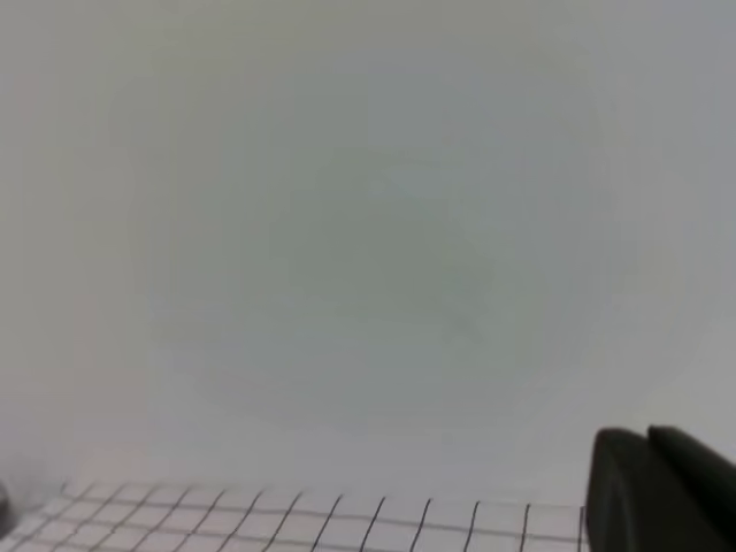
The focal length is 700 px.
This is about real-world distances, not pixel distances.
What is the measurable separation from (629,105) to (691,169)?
0.204 ft

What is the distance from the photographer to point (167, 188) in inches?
23.46

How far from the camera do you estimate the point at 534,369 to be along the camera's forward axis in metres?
0.569

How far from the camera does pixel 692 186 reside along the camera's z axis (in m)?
0.483

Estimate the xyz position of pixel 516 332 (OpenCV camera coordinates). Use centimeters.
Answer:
(12.9, 2.9, 56.2)

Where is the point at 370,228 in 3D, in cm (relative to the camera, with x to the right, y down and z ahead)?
(1.2, -5.5, 56.4)

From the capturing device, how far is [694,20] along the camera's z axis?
0.433m

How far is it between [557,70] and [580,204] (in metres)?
0.097

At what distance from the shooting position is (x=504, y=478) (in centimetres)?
60.7

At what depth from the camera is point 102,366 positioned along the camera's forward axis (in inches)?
26.72

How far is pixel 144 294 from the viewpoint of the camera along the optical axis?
64.1cm

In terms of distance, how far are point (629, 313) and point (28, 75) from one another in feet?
1.704

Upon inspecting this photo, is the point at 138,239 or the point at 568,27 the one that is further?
the point at 138,239

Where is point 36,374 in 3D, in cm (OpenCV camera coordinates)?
(-31.7, 7.7, 70.1)

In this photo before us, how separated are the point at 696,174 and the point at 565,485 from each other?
274 millimetres

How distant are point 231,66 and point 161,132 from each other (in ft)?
0.280

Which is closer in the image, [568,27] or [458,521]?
[568,27]

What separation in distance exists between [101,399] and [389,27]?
1.459 feet

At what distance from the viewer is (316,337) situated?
612 mm

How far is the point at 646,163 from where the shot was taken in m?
0.485
